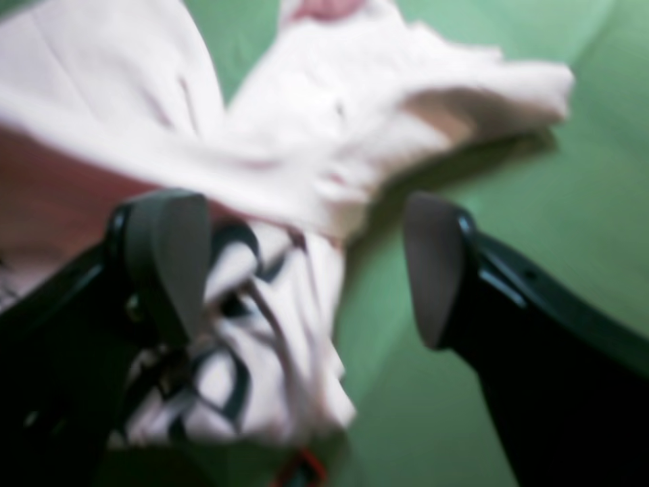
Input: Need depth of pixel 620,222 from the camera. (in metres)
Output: About 0.232 m
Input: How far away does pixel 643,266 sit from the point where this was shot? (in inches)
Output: About 8.7 in
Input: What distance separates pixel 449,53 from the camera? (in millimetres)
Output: About 276 mm
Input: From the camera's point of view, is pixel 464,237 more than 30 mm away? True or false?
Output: True
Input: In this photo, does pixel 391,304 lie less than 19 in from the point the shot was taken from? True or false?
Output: True
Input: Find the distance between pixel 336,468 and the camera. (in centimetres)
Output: About 18.3 cm
